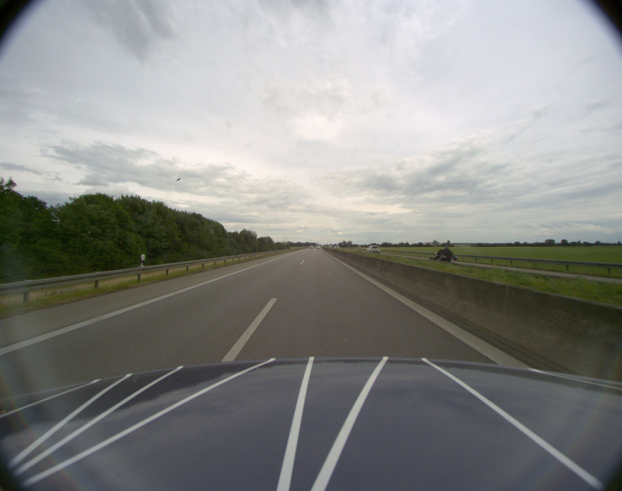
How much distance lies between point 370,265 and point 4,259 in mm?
35497

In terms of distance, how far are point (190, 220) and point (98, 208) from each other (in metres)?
28.8

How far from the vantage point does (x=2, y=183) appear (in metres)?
23.6

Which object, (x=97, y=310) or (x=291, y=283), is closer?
(x=97, y=310)

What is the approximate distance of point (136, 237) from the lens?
37.4 metres

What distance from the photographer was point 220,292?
8.23 metres

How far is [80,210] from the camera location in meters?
31.4

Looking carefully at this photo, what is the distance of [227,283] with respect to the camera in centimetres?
1011

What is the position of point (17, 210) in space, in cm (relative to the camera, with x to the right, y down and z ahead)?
(-3183, -404, 2363)

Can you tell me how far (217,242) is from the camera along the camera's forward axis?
59.7 meters

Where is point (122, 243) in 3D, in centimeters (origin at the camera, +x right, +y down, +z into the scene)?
(-3010, -73, 3467)

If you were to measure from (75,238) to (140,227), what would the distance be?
11425mm

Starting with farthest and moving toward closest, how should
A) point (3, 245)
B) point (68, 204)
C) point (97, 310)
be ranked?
1. point (68, 204)
2. point (3, 245)
3. point (97, 310)

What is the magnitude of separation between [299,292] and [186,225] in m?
62.2

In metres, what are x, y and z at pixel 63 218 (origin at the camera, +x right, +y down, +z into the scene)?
(-33.77, -3.99, 29.61)

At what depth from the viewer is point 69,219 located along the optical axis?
2983 cm

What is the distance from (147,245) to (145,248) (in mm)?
3125

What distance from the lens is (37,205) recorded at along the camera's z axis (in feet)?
197

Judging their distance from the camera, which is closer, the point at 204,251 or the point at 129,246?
the point at 129,246

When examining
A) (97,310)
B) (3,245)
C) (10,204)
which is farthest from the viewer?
(10,204)

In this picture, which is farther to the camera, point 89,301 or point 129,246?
point 129,246

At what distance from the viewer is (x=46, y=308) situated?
6251mm

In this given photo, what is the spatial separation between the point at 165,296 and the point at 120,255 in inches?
1342
